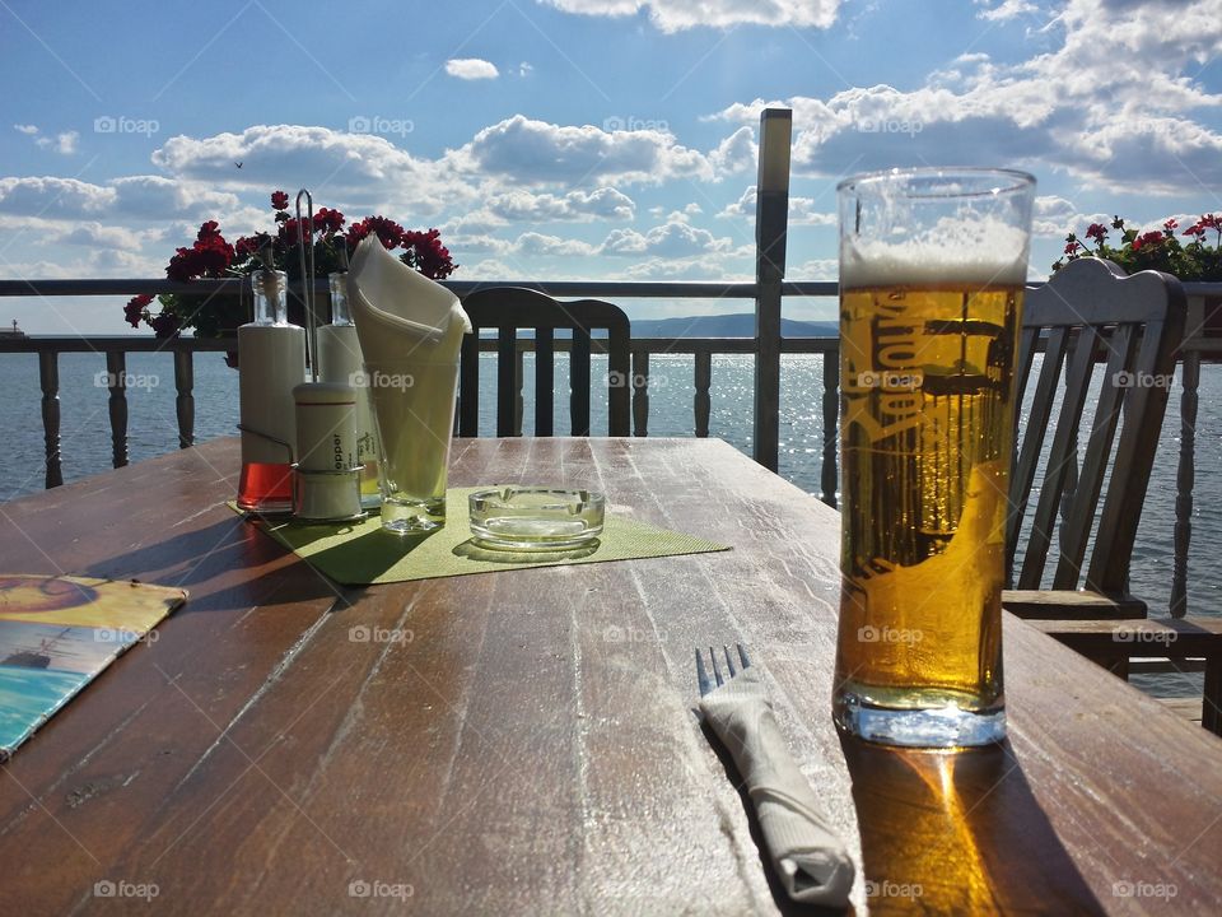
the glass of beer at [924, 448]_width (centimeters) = 8
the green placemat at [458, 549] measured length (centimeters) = 34
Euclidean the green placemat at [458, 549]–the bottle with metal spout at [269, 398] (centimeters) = 22
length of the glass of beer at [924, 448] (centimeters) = 26
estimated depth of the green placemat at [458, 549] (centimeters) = 100
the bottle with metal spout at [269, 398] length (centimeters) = 18
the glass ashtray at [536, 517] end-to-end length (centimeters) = 9
